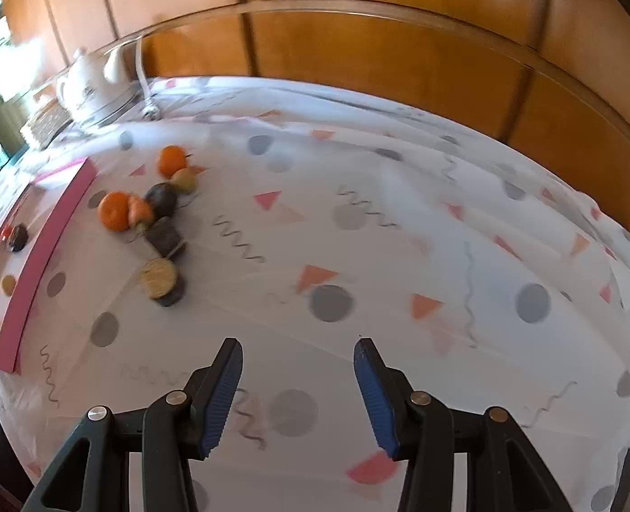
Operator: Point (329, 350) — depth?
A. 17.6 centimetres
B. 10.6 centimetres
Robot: A. 17.6 centimetres
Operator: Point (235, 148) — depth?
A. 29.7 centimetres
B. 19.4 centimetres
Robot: A. 29.7 centimetres
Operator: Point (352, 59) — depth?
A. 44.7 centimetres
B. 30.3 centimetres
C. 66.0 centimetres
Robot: B. 30.3 centimetres
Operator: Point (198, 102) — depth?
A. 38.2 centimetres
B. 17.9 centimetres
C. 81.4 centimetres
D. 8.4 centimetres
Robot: A. 38.2 centimetres
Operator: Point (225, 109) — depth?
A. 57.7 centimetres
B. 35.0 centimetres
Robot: B. 35.0 centimetres
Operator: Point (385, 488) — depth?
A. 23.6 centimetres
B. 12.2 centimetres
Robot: B. 12.2 centimetres
